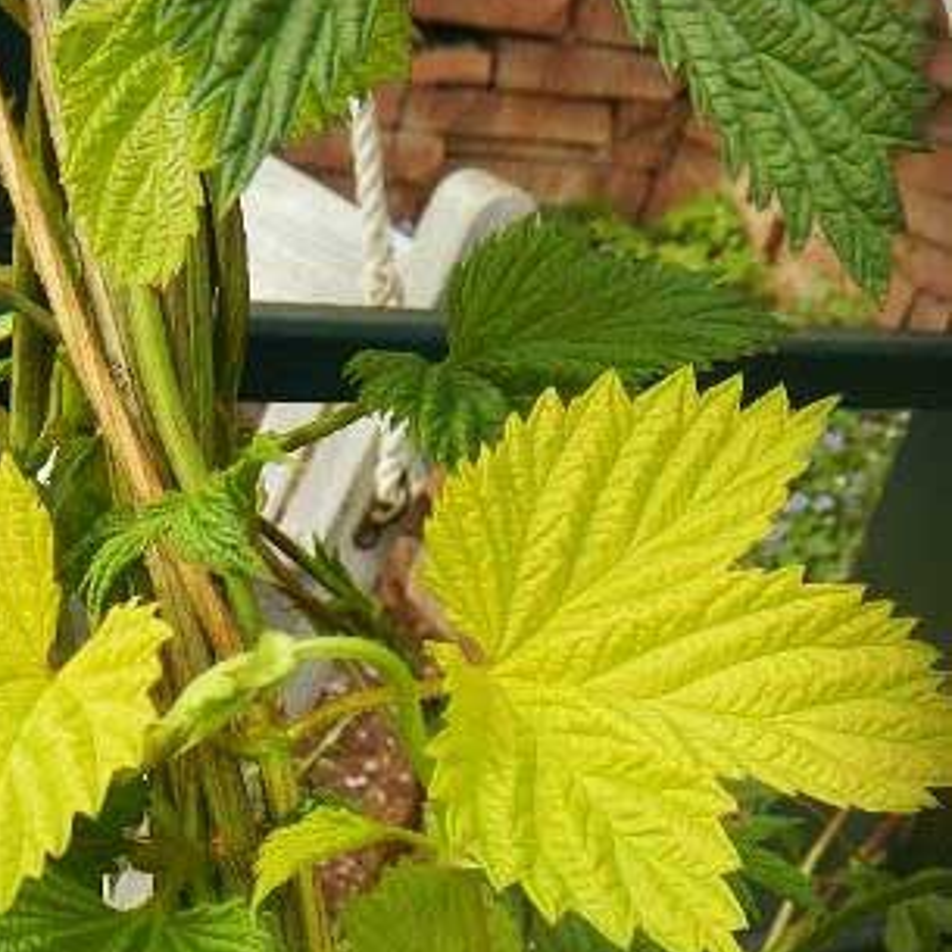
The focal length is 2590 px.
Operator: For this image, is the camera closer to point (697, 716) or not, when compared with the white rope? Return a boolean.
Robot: True
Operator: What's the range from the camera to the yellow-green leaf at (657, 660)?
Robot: Around 44.0 cm
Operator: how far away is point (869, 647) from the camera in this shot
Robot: Around 44.1 cm
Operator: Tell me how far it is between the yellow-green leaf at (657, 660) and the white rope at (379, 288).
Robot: Around 43.4 cm
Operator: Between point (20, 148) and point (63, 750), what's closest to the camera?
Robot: Point (63, 750)
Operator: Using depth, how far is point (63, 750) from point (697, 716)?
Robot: Around 10.7 cm
